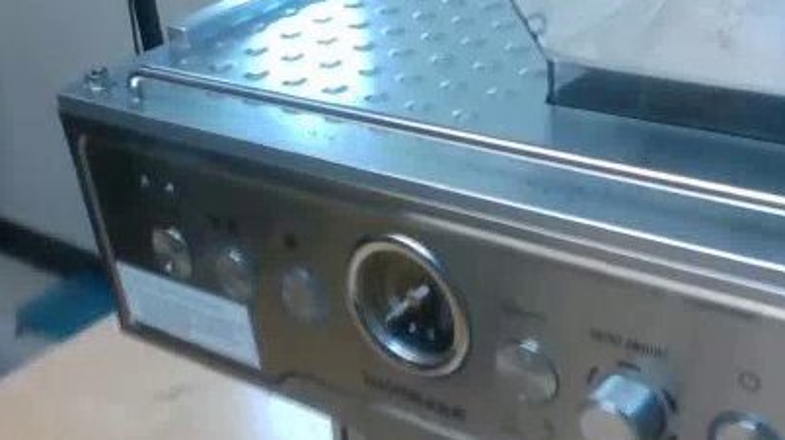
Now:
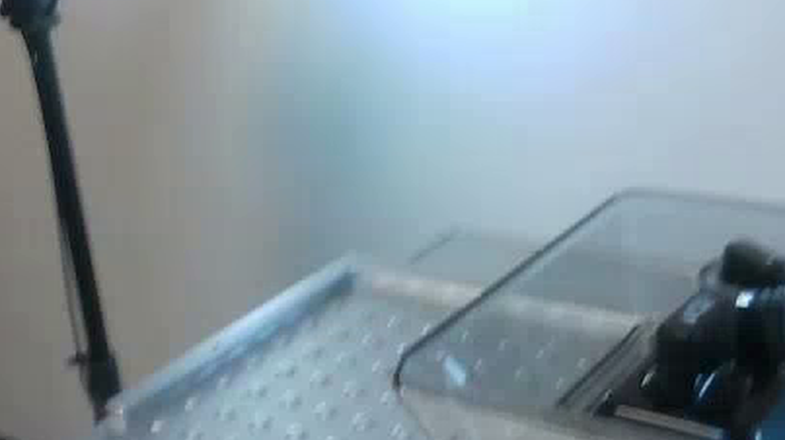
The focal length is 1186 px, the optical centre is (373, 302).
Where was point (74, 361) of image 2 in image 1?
hidden
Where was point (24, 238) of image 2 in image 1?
[95, 39]
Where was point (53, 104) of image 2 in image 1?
out of view
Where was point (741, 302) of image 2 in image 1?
out of view
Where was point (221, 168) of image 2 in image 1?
out of view
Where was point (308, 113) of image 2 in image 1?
out of view
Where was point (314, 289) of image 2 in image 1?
out of view
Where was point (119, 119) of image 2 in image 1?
out of view
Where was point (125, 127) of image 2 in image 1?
out of view
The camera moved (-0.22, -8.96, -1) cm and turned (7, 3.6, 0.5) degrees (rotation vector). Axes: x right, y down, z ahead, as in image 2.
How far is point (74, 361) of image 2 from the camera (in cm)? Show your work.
Match in image 1: hidden, so can't triangulate
Depth by eye ~ 154.7 cm
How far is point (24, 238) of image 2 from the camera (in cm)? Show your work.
Match in image 1: (95, 39)
Lens distortion: small
Corrected for the turn = (95, 39) rotated by (-7, -3.6, -0.5) degrees = (20, 187)
Parallax in y = 187 - 238 = -51 px
Pixels from centre = 187 - 302 = -115 px
Depth = (focal length * move down - pixels from centre * move ahead) / parallax = (1186 * (-8.96) - (-115) * (-1)) / (-51) = (-10626.56 - 115) / (-51) = -10741.56 / (-51) = 210.6 cm
